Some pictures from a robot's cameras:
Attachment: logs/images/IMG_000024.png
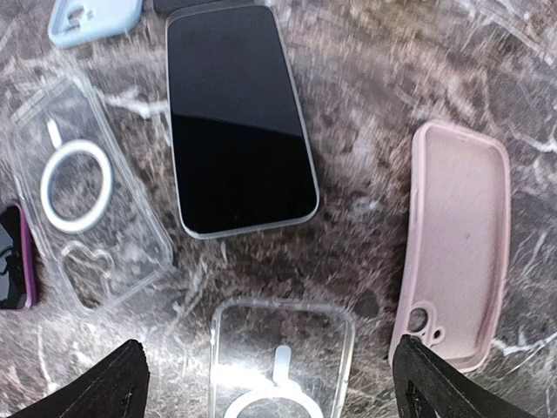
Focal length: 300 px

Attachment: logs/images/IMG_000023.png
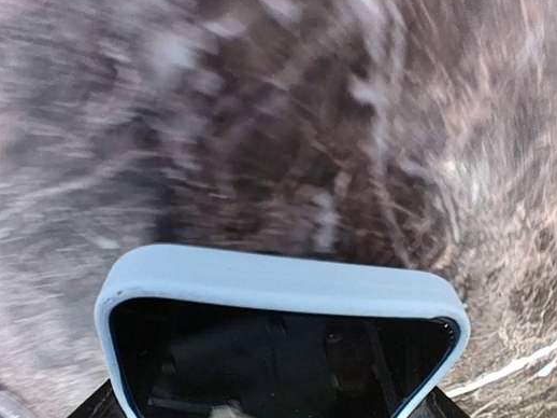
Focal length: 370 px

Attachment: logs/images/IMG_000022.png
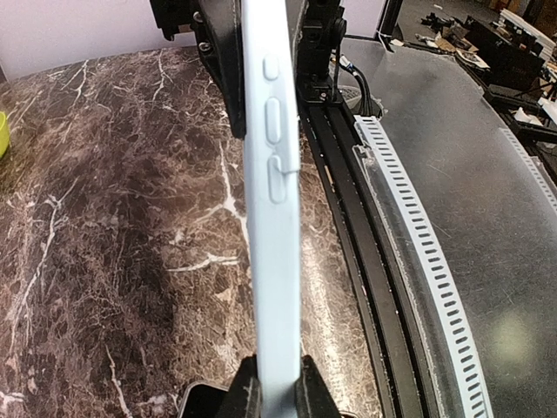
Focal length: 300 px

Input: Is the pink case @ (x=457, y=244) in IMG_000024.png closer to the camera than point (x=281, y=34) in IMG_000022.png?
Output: No.
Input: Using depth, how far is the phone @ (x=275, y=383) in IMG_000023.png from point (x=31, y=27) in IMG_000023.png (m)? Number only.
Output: 0.098
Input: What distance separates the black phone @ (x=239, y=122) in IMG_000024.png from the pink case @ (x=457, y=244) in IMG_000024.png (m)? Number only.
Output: 0.146
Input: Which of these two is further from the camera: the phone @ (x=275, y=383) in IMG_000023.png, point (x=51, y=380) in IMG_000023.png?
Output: point (x=51, y=380) in IMG_000023.png
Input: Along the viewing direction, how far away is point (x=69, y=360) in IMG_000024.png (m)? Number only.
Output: 0.144
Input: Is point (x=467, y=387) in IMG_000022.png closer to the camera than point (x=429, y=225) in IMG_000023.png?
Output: No.
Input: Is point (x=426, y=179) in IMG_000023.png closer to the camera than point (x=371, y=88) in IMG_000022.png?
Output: Yes.
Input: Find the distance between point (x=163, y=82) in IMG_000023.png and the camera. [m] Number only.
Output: 0.069
